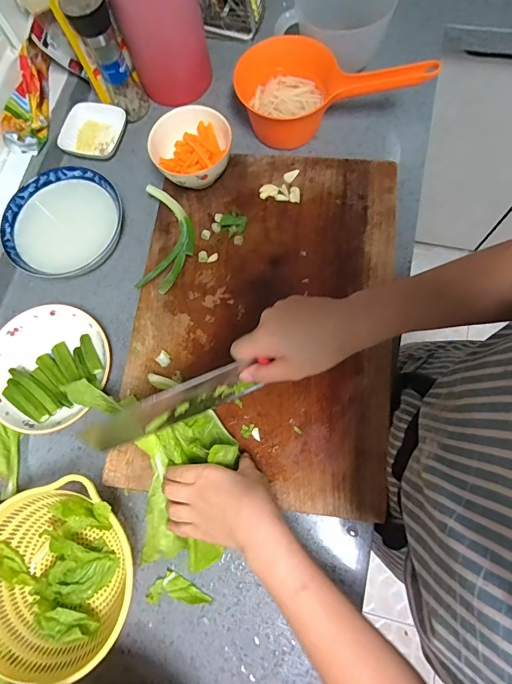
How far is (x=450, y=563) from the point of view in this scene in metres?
0.25

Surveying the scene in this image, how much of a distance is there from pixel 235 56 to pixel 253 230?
0.36m

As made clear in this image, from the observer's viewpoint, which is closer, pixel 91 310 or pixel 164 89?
pixel 91 310

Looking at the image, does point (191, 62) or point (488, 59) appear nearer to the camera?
point (191, 62)

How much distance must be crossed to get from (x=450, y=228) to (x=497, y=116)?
0.38 meters

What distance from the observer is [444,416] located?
32.9 cm

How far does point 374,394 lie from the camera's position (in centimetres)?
51.3

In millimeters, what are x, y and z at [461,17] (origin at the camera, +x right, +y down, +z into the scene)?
(354, -559, 701)

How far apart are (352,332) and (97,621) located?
1.439ft

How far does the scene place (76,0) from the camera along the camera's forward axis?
1.757 feet

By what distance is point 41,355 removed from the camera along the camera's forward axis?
0.56 metres

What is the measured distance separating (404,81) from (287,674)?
74.6cm

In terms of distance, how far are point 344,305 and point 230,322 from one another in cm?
22.0

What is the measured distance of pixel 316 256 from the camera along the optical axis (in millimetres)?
566

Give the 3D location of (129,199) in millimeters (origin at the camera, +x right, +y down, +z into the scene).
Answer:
(-202, -228, 650)

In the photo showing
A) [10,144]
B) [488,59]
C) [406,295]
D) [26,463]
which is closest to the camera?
[406,295]

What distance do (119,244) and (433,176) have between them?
0.85m

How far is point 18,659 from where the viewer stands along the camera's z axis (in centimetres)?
43.3

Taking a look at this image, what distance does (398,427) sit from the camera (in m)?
0.46

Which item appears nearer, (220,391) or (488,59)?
(220,391)

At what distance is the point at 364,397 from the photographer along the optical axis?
0.51m

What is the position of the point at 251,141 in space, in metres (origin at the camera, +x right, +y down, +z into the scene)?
(-0.007, -0.321, 0.653)

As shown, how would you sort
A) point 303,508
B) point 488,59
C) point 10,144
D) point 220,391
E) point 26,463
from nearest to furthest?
point 220,391, point 303,508, point 26,463, point 10,144, point 488,59
